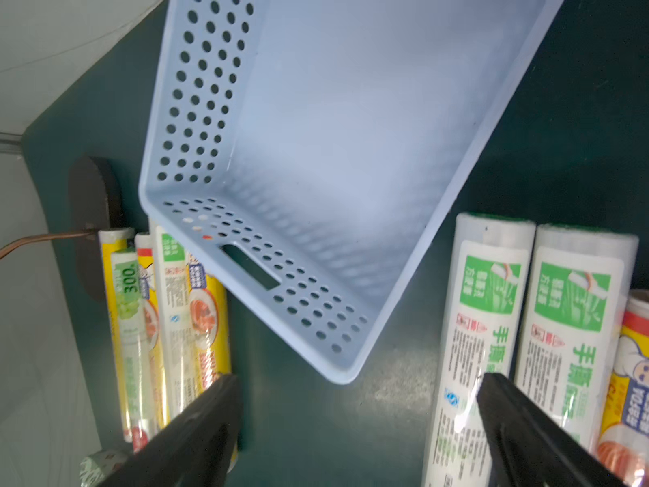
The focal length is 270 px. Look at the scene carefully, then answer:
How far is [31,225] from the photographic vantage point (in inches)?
24.48

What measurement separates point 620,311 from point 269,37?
34.2 cm

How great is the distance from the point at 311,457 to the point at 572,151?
37.1 centimetres

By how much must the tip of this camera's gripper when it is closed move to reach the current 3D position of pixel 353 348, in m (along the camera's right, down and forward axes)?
(0.008, 0.022, 0.107)

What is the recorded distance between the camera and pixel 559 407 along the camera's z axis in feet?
0.467

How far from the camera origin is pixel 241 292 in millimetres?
216

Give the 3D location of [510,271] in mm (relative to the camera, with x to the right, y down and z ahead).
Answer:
(111, 16, 152)

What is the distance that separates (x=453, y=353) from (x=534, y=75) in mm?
185

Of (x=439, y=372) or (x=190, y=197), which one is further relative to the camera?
(x=190, y=197)

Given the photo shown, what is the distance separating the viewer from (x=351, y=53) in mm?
235

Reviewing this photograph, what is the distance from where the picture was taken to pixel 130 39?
0.398 m

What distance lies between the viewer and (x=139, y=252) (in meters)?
0.368

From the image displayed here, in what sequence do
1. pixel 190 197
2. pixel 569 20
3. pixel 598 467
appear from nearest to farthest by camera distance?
pixel 598 467 < pixel 569 20 < pixel 190 197

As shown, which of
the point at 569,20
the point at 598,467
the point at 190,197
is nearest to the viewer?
the point at 598,467

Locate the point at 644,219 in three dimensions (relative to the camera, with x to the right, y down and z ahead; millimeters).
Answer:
(201, -14, 151)

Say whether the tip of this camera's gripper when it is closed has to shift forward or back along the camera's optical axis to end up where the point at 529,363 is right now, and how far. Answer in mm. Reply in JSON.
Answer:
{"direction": "forward", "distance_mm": 60}

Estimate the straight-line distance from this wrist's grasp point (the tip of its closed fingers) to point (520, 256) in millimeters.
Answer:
124

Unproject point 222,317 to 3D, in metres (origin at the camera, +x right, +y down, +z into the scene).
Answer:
(-0.120, 0.082, 0.340)

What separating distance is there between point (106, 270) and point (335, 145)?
37.5cm

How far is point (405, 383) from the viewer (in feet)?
0.813

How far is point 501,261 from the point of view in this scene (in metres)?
0.152

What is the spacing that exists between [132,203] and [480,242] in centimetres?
47.7

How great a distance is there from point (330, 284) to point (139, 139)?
354 millimetres

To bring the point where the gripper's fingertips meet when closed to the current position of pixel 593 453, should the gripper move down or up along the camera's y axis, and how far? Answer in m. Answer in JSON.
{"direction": "down", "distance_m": 0.065}

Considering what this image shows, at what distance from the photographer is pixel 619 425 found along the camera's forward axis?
0.138m

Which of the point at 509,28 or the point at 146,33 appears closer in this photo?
the point at 509,28

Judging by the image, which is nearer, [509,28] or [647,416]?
[647,416]
